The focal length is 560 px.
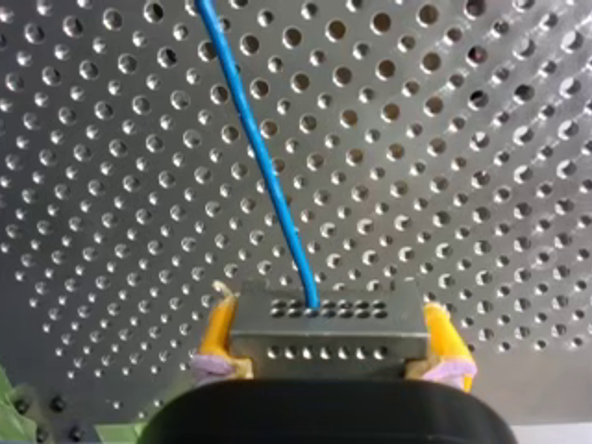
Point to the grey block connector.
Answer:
(326,315)

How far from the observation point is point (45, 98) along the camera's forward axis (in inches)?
11.42

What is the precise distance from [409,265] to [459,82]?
102 mm

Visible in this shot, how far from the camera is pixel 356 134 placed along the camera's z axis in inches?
10.73

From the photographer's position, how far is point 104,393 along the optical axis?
1.270 feet

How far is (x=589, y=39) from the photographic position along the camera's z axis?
0.238 m

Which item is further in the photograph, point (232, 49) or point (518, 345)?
point (518, 345)

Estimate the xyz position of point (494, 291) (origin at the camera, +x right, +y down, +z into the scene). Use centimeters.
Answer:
(11.1, 3.9, 30.5)

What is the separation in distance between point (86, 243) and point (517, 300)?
24.7 centimetres

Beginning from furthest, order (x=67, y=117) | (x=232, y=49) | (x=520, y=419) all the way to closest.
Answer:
1. (x=520, y=419)
2. (x=67, y=117)
3. (x=232, y=49)

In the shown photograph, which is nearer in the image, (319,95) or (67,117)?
(319,95)

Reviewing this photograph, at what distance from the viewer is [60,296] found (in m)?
0.350

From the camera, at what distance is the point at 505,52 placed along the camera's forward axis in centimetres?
24.5

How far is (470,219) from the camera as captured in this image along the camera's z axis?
28.6cm

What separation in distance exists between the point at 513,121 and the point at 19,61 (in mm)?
238

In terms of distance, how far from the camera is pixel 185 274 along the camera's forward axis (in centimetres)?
32.8

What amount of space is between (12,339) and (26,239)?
3.33 inches

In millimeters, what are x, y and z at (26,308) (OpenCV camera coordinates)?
(-168, 54, 357)
